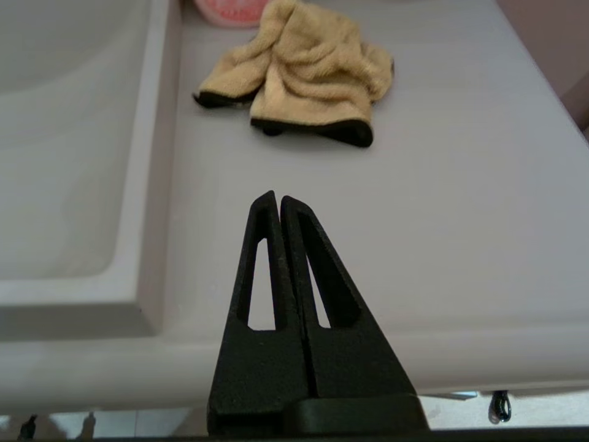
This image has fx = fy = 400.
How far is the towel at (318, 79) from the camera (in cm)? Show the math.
Actual size ≈ 13.8 cm
Endpoints: (234, 48), (378, 101)
Size in the image = √((378 − 234)² + (101 − 48)²) = 153 px
Depth = focal length × actual size ÷ size in the image = 400 × 13.8 ÷ 153 = 36.1 cm
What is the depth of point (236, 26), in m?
0.403
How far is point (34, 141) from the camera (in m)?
0.383
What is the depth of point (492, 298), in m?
0.278
